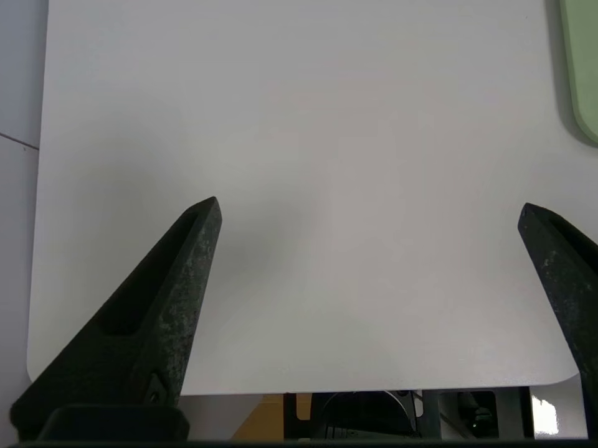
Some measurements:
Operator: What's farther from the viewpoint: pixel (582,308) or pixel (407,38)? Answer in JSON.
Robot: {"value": "pixel (407,38)"}
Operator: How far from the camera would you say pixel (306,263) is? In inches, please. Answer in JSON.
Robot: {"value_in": 11.8}
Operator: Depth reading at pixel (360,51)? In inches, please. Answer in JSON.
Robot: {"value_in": 12.6}
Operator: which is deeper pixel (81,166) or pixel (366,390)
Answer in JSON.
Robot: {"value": "pixel (81,166)"}
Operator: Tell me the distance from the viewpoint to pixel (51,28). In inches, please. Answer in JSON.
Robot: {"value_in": 14.2}
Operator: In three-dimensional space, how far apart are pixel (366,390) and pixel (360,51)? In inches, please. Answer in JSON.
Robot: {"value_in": 10.2}
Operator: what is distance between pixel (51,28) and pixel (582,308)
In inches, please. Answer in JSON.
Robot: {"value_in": 17.0}
